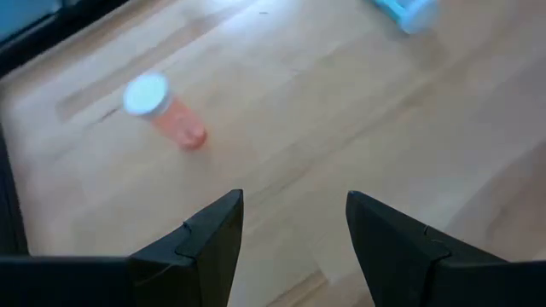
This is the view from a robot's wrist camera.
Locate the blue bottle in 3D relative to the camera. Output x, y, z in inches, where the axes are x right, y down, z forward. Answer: 3.9, -3.8, 7.4
